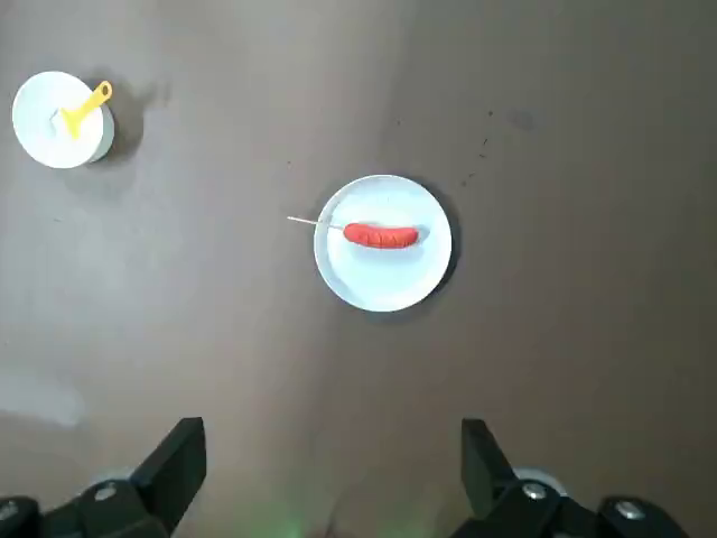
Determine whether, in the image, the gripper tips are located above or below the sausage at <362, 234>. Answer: below
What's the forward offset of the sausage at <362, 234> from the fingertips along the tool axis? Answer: 42.1 centimetres
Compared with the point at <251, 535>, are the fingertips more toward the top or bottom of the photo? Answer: top
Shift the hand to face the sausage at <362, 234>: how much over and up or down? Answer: 1.0 centimetres to the right / 5.3 centimetres up
